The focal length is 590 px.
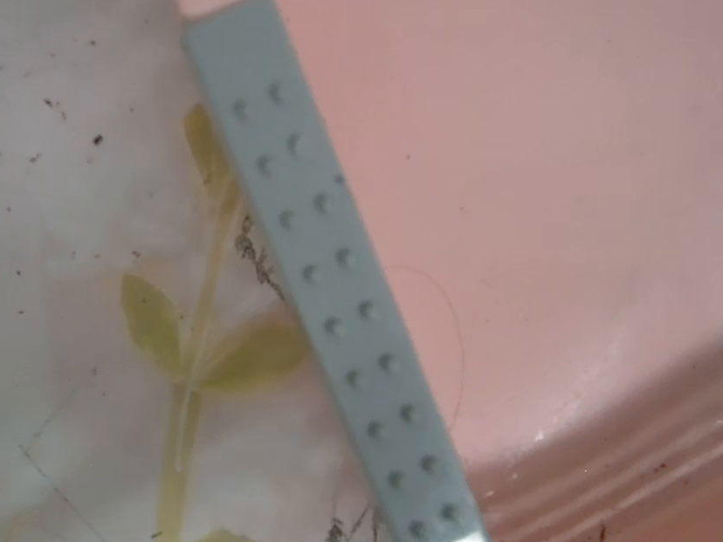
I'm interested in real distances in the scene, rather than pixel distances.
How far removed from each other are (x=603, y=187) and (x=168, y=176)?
112 mm

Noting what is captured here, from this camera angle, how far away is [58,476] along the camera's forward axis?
135mm

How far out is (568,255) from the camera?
0.537ft

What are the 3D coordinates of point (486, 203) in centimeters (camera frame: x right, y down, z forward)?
(3.1, -1.6, 15.8)

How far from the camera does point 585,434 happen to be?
0.17m

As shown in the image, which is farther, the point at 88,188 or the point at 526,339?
the point at 526,339

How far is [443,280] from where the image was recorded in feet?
0.51

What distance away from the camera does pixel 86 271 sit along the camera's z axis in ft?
0.45

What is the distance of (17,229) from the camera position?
13.3 centimetres

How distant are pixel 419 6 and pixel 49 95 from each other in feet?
0.30

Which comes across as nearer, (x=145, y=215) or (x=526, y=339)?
(x=145, y=215)

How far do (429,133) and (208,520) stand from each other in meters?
0.11

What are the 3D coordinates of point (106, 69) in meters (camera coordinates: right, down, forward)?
(-0.062, -0.045, 0.138)

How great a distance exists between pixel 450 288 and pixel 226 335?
0.192 ft

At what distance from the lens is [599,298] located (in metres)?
0.17

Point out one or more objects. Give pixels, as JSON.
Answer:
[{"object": "pink perforated basket", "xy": [359, 311]}]

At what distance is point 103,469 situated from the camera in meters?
0.14

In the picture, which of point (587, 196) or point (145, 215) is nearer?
point (145, 215)
